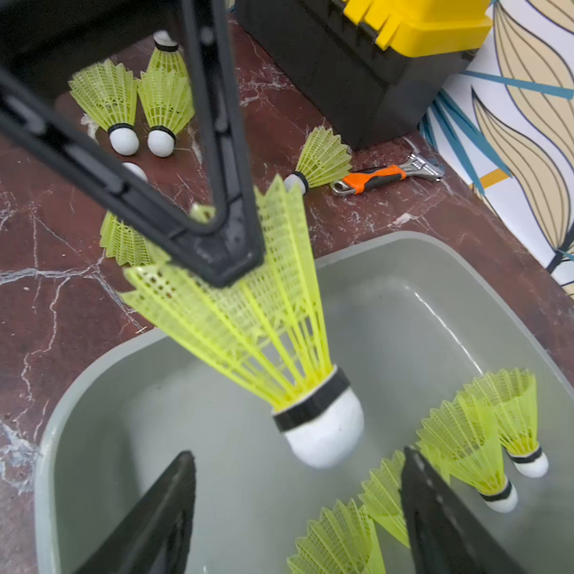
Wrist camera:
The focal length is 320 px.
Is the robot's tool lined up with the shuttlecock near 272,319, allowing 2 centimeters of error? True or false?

False.

